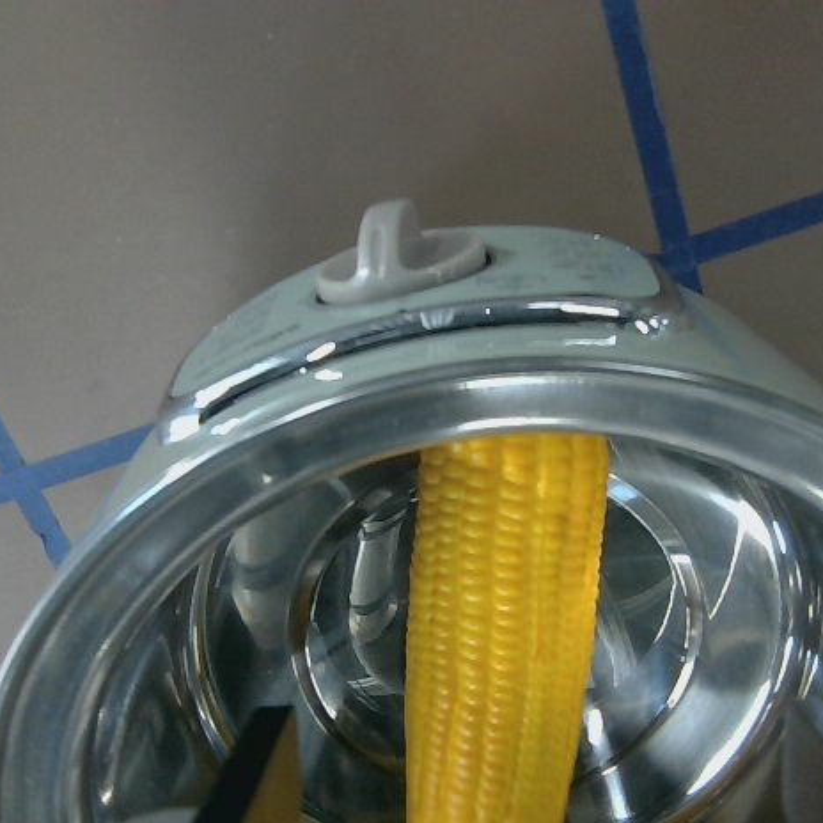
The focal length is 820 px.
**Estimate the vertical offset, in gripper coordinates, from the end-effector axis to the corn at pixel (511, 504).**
up 3.5cm

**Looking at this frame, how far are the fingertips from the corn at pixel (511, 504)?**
around 5.5cm

